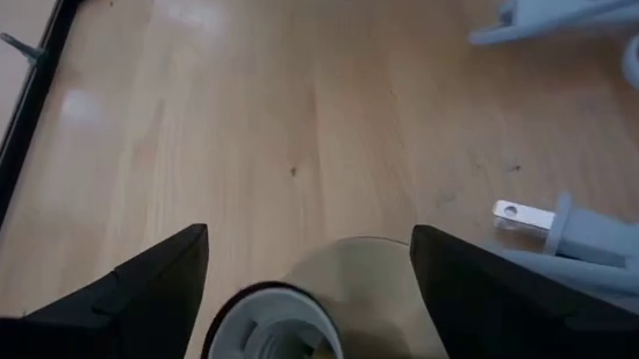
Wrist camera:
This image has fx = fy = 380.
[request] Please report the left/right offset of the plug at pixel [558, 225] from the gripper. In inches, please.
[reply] 3.3in right or so.
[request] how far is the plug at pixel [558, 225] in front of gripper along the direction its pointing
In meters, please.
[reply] 0.018m ahead.
